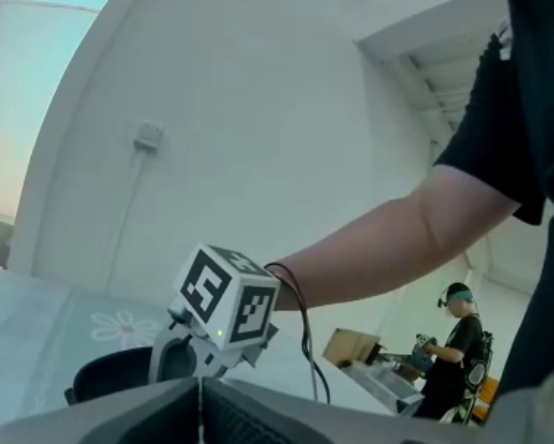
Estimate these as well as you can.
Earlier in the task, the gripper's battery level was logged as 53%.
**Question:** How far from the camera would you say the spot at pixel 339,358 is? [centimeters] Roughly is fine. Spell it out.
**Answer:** one hundred thirty-nine centimetres

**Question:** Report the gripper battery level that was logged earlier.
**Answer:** 53%

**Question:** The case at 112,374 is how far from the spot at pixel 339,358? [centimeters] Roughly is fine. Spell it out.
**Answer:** one hundred fifty-six centimetres

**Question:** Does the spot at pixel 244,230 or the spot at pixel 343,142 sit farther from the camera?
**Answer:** the spot at pixel 343,142

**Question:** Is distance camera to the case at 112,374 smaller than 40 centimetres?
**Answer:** yes

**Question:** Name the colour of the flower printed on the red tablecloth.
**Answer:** It's white, but the cloth is pale blue, not red.

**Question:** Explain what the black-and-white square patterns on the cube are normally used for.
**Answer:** They are markers that let a camera track the position and orientation of the thing they're attached to.

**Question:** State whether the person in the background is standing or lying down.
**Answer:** The person in the background is standing.

